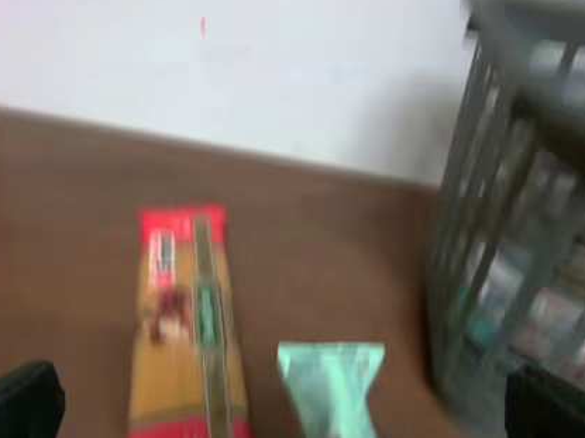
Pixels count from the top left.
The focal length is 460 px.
how far the green packet at (327,371) from gripper fingers
I need it in cm. Leave out the unit.
=> 25.9
